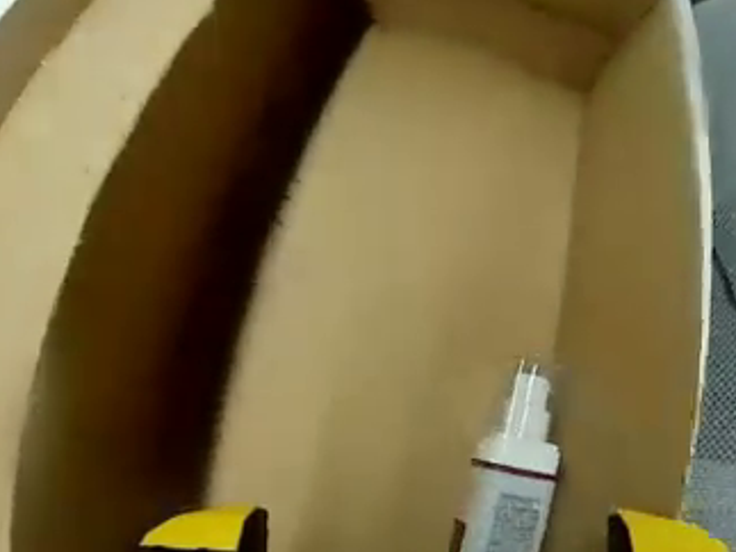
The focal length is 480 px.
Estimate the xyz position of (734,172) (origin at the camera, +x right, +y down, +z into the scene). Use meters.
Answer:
(0.252, -0.077, 0.258)

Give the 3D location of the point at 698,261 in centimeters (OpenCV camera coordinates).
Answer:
(9.1, -0.5, 11.1)

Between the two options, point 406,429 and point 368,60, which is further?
point 368,60

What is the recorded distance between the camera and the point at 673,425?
0.102 meters

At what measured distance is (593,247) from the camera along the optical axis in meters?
0.180

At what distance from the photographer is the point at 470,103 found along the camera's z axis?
0.222m

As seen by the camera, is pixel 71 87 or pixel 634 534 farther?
pixel 71 87

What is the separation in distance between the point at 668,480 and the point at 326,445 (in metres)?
0.118

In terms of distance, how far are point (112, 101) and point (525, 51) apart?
19.4 centimetres

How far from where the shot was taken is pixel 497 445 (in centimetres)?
15.1

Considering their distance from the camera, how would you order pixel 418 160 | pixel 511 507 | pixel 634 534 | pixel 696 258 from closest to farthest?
pixel 634 534 → pixel 696 258 → pixel 511 507 → pixel 418 160

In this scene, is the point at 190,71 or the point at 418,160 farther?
the point at 418,160

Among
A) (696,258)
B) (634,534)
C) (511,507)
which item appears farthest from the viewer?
(511,507)

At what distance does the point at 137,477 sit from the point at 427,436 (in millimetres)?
106

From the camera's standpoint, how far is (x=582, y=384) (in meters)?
0.158

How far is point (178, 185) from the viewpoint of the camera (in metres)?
0.135

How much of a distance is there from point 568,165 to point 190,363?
0.630 ft

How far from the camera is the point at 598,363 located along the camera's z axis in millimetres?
151

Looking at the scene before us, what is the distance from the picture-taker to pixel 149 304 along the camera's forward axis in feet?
0.435

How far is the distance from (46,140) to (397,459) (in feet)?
0.564

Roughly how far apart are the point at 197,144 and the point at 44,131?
0.221ft

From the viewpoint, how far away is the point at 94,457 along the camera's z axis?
0.361 feet

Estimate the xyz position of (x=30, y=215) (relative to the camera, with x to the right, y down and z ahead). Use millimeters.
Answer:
(-100, -18, 115)
